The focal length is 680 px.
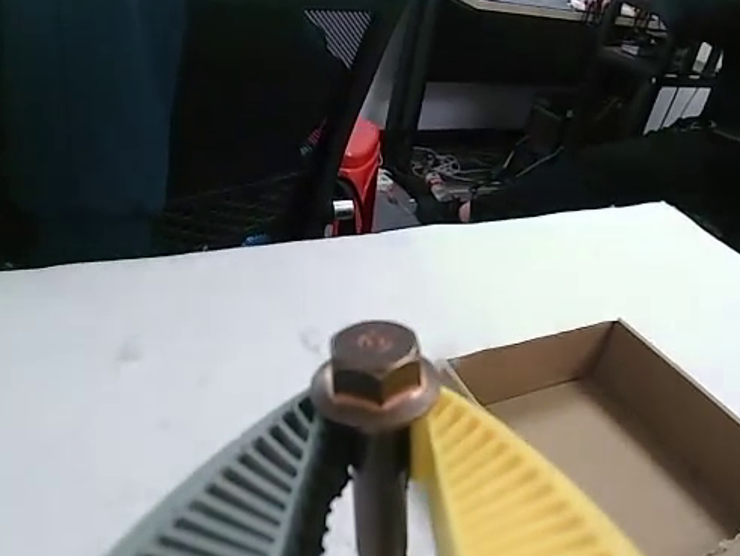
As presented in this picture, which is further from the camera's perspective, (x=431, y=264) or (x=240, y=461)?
(x=431, y=264)

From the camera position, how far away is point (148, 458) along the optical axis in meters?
0.429

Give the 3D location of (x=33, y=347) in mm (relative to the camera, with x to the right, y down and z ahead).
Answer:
(-236, 48, 500)

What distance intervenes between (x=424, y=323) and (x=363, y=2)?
38.6 cm

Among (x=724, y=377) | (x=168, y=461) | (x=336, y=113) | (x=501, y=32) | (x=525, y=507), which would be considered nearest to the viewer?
(x=525, y=507)

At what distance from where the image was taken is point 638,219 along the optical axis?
0.835m

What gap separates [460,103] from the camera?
267.4 centimetres

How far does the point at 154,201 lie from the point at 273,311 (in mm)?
226

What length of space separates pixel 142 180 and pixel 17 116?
0.389ft

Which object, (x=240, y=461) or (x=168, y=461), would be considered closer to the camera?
(x=240, y=461)

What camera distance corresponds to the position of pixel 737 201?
58.28 inches

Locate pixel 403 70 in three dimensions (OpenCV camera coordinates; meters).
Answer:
(0.120, -0.757, 2.447)

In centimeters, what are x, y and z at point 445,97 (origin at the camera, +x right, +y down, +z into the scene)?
(29.6, -71.2, 264.0)

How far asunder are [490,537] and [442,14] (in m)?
2.503

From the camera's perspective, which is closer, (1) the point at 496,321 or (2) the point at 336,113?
(1) the point at 496,321

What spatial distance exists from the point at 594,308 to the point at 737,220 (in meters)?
1.049

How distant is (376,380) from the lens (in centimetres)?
11.1

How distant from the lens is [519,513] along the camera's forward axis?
0.089 metres

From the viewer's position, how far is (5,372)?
0.476m

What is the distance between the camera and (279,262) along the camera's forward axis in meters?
0.623

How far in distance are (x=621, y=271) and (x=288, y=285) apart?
14.37 inches

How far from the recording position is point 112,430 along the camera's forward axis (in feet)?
1.458

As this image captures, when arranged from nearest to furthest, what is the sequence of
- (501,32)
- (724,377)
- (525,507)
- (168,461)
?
1. (525,507)
2. (168,461)
3. (724,377)
4. (501,32)
